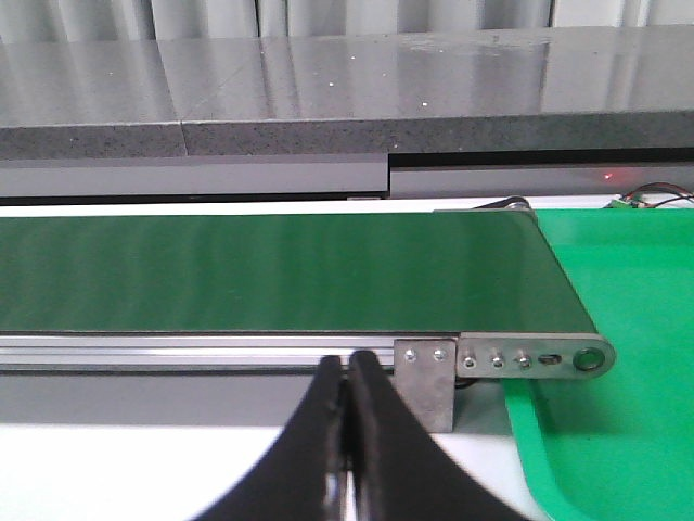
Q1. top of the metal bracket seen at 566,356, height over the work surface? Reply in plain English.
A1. Its top is 7.1 centimetres up.

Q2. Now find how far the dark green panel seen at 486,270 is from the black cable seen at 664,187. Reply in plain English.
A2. I get 35.2 centimetres.

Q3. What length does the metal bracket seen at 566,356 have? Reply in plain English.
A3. Looks like 8.1 centimetres.

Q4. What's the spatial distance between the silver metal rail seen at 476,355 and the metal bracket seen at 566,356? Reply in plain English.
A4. 4.6 centimetres or so.

